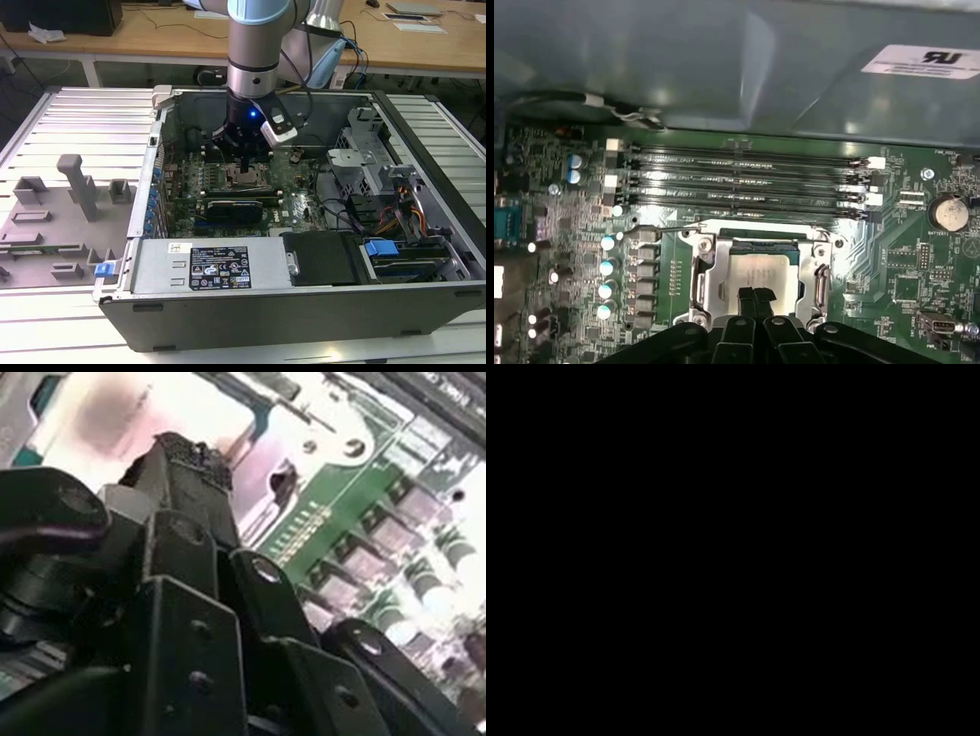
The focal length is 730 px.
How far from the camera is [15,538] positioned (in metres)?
0.094

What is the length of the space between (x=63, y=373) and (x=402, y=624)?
114mm

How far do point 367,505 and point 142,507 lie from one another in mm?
82

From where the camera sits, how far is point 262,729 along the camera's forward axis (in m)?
0.095

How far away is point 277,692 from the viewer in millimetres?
101

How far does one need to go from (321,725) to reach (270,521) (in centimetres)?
9.4

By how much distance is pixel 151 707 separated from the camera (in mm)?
75

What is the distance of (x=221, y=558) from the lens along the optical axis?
13.1cm

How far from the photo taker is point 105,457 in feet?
0.556

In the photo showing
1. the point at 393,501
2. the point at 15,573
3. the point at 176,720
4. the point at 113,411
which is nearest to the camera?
the point at 176,720

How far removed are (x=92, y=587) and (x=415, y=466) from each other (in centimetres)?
10.8

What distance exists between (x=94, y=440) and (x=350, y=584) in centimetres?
7.8

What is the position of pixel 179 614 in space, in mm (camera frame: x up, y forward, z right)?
(-7, 93, -8)

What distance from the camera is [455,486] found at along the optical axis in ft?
0.642

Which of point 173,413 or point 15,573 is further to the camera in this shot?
point 173,413

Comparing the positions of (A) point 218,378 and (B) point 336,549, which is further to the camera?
(B) point 336,549

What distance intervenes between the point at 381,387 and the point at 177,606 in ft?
0.339

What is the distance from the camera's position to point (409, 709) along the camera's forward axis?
0.111 m

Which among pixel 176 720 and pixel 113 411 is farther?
pixel 113 411

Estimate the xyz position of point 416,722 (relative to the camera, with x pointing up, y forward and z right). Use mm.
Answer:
(-24, 110, 24)

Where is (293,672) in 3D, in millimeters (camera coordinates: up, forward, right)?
(-16, 99, 6)

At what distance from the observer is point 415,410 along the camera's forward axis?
0.181m

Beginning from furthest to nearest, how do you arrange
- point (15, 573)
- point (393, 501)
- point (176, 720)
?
point (393, 501) → point (15, 573) → point (176, 720)
